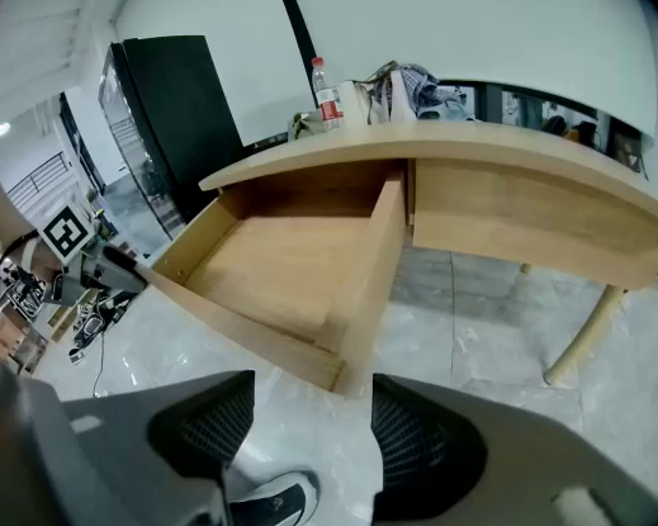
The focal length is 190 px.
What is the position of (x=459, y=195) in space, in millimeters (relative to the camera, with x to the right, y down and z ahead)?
(137, -72, 179)

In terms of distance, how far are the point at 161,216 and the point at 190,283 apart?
67.3 centimetres

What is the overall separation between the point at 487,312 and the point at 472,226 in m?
0.435

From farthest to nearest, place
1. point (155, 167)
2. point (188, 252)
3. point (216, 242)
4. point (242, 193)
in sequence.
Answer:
point (155, 167) > point (242, 193) > point (216, 242) > point (188, 252)

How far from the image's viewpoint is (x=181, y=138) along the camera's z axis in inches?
19.88

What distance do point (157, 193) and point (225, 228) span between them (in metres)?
0.507

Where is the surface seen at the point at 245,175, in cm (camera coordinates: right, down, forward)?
(-11.9, -12.9, 25.3)

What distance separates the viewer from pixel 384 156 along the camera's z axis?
0.539 feet

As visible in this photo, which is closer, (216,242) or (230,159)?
(216,242)

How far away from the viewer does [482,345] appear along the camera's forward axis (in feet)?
1.308

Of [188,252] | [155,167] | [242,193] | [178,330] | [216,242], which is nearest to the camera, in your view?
[188,252]

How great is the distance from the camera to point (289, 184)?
399mm

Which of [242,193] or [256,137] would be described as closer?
[242,193]

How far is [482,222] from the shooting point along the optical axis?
0.605 ft

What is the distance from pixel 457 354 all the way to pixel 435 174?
0.439 metres

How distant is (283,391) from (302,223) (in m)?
0.400

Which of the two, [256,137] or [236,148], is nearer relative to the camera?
[236,148]

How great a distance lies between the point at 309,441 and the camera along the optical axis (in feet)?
1.002

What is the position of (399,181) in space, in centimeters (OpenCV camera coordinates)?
(7.4, -8.5, 19.1)

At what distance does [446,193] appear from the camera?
7.28 inches

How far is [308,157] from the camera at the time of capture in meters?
0.197

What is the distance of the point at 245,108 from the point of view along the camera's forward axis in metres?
0.968

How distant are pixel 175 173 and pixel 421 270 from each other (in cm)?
91.6
